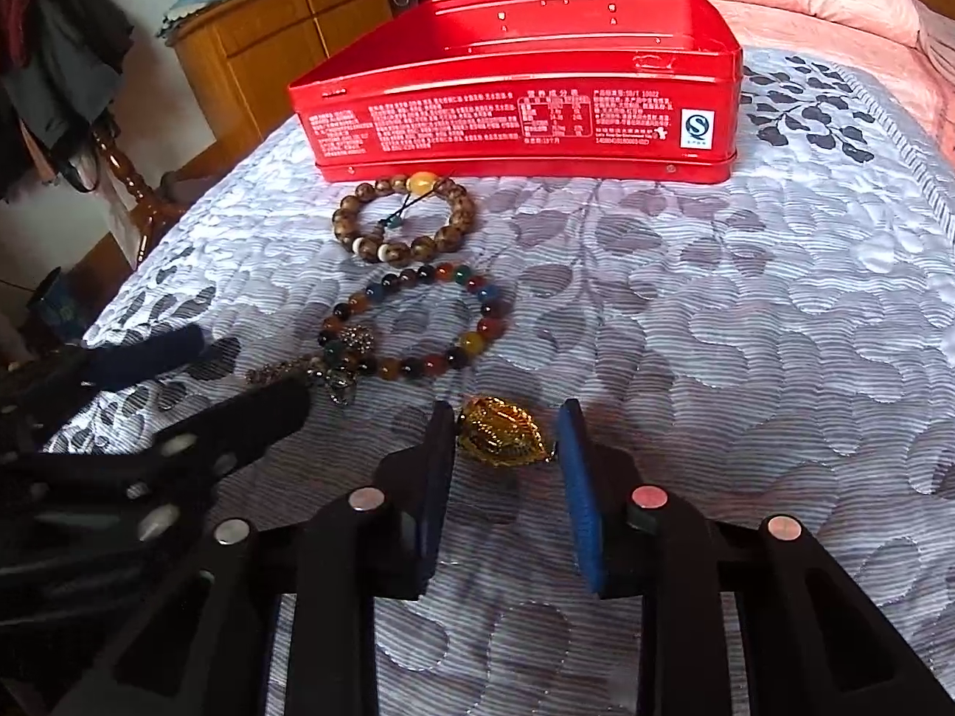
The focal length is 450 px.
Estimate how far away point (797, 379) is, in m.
0.125
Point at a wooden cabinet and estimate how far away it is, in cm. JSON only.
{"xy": [301, 17], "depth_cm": 128.7}
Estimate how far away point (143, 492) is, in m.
0.066
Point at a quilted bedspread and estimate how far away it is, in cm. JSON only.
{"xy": [764, 326], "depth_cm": 14.0}
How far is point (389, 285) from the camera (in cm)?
18.2
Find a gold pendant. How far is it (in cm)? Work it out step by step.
Position in the image: (501, 438)
Edges: (503, 467), (508, 400)
Size in the image = √((508 - 503)² + (467 - 400)²) = 67 px
Real size ≈ 1.9 cm
Distance = focal length × real size / size in the image = 450 × 1.9 / 67 = 12.8 cm
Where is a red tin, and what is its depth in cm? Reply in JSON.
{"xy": [521, 119], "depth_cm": 20.5}
